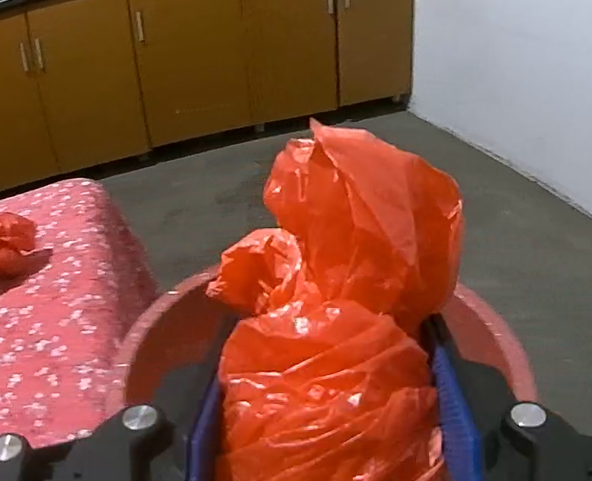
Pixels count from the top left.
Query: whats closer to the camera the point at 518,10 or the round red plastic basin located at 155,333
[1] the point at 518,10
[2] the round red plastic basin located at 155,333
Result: 2
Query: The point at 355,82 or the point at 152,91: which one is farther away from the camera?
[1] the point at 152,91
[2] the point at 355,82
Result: 2
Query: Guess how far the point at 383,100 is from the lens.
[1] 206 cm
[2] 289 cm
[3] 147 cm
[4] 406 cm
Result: 1
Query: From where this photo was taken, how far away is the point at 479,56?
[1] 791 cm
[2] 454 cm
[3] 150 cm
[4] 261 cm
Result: 3
